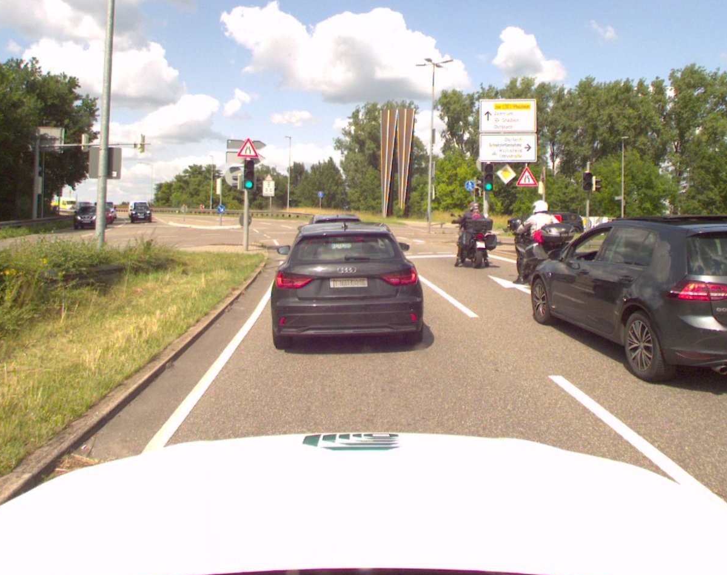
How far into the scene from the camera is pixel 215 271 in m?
13.6

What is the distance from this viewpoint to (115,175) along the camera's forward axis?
1083 centimetres

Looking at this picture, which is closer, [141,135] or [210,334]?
[210,334]

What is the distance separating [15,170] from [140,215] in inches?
481

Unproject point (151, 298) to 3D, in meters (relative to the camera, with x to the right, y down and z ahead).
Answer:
(-3.39, 0.15, 9.36)

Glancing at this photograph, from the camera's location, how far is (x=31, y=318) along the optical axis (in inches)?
265

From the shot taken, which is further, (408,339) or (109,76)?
(109,76)

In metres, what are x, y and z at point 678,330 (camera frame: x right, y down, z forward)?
(2.60, 0.33, 5.05)

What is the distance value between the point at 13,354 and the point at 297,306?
2.77 m

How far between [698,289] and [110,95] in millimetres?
10060

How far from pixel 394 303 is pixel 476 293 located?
473 cm

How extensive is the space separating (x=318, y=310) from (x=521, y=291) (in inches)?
228

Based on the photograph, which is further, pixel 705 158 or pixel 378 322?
pixel 705 158

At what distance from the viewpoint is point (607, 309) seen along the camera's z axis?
6179 mm

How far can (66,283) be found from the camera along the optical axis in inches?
296

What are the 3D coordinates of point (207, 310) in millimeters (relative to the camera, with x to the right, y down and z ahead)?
(-2275, 298, 8561)

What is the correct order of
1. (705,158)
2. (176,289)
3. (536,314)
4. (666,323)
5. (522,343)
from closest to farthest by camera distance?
(666,323) < (522,343) < (536,314) < (176,289) < (705,158)

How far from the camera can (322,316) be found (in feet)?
20.5

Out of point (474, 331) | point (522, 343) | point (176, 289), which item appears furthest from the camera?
point (176, 289)

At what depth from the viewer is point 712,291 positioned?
483 centimetres

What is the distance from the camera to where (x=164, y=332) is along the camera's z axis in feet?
23.0

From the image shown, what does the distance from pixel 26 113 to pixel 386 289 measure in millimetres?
34276

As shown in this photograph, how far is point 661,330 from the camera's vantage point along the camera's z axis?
5.19 metres
